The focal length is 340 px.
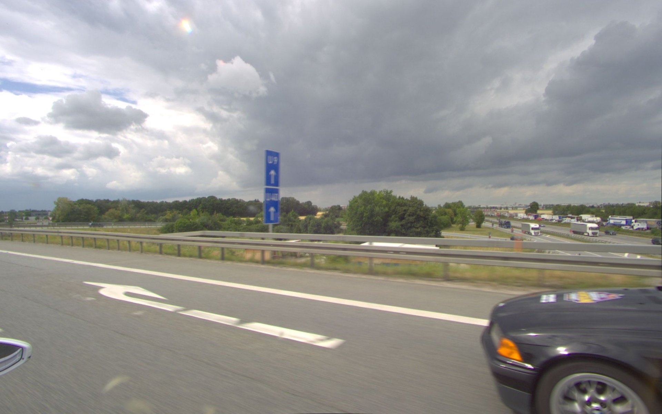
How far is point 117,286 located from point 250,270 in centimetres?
317

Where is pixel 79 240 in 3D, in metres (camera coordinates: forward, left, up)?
(20.05, 14.91, -1.58)

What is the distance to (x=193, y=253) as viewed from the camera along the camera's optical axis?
14.2m

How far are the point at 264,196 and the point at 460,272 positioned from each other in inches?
258

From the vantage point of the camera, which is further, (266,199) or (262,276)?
(266,199)

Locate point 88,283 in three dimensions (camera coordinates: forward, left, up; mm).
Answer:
(7407, 5322, -1483)

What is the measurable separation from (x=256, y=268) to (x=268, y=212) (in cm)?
274

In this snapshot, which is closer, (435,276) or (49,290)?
(49,290)

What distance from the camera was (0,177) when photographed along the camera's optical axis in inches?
1279

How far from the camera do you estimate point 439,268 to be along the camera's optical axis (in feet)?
30.7

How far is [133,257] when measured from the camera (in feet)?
40.0

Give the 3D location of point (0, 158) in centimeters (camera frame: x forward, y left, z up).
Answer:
(3250, 3181, 507)

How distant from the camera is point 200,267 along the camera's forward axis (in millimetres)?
9720

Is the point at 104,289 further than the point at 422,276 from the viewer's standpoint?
No

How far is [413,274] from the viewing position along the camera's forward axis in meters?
9.09

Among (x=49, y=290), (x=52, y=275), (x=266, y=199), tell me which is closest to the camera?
(x=49, y=290)

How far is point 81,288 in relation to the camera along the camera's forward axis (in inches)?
274

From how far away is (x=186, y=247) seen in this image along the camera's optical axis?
14394 millimetres

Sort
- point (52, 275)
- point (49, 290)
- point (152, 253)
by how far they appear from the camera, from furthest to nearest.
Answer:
point (152, 253) > point (52, 275) > point (49, 290)

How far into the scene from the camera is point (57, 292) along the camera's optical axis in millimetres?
6572

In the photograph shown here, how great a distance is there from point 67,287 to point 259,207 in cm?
591

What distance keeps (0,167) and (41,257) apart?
97.8 ft

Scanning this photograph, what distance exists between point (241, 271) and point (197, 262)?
8.56ft
